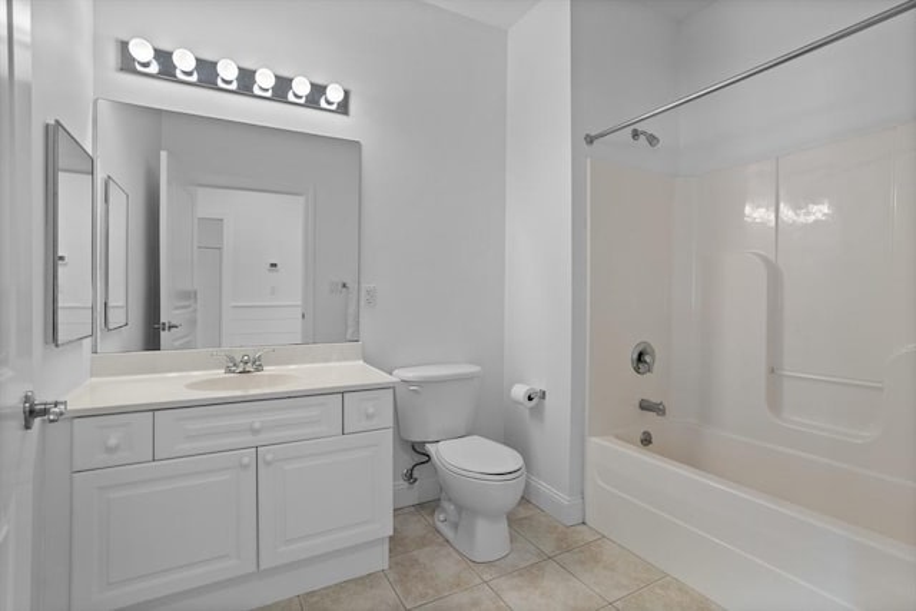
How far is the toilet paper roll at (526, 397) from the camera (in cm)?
241.8
